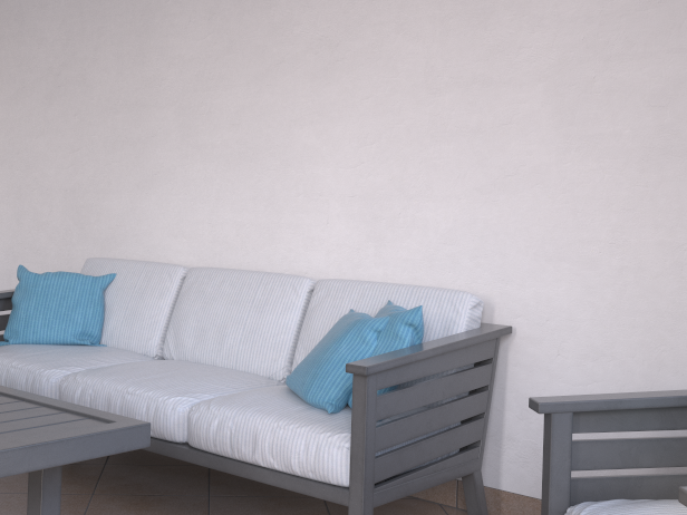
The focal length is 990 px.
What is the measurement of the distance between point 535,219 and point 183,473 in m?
1.62

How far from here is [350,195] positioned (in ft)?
12.3

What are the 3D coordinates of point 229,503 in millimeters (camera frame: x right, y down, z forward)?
(-391, 835, 3410)

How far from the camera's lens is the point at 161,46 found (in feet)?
14.3

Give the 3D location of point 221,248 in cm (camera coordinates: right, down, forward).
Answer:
(-52, -4, 416)

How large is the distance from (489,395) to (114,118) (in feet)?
7.61

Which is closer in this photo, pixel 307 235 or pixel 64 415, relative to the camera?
pixel 64 415

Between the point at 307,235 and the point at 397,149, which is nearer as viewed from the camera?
the point at 397,149

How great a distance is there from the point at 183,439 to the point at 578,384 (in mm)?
1264

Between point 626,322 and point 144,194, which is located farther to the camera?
point 144,194

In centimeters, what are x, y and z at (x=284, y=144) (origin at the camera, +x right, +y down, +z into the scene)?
(-23, -45, 393)

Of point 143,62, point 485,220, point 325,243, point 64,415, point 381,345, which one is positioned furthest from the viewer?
point 143,62

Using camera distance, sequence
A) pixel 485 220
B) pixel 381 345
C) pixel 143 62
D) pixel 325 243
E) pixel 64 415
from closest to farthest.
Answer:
1. pixel 64 415
2. pixel 381 345
3. pixel 485 220
4. pixel 325 243
5. pixel 143 62

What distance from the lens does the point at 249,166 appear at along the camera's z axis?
405 cm

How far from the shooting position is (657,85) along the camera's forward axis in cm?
303

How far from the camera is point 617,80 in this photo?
3103 mm

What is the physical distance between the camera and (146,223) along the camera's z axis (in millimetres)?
4440

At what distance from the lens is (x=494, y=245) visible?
11.1ft

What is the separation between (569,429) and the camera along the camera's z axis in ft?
7.43

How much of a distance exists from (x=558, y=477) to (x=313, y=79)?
2.05 metres

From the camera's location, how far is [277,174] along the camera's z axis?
156 inches

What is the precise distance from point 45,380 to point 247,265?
94 centimetres

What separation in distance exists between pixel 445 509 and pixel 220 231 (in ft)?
4.83
